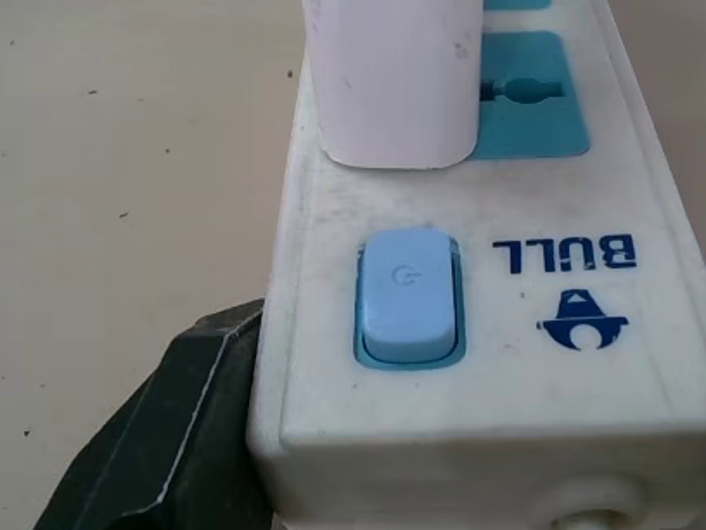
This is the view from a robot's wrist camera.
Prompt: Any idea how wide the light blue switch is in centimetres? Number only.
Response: 1.2

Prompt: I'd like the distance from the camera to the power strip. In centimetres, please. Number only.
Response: 7.6

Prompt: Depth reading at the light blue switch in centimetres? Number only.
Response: 7.7

